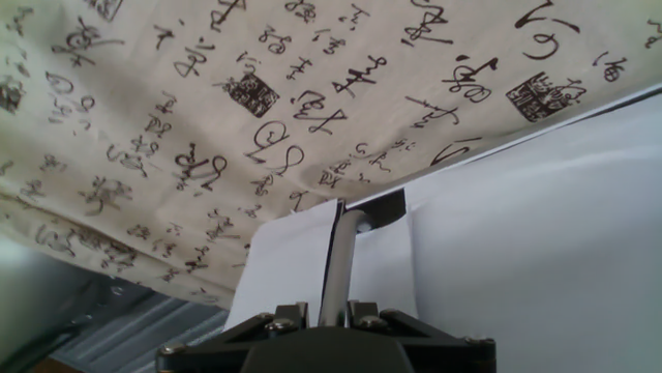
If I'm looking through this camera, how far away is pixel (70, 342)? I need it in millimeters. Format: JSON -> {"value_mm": 637}
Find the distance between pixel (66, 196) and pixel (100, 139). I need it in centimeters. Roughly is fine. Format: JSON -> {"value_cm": 6}
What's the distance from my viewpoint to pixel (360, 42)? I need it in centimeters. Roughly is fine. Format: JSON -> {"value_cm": 31}
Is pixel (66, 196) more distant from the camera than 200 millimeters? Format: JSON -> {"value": true}
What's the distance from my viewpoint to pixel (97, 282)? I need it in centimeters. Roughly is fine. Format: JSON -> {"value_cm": 51}
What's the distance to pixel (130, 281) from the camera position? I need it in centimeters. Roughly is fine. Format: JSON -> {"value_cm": 48}
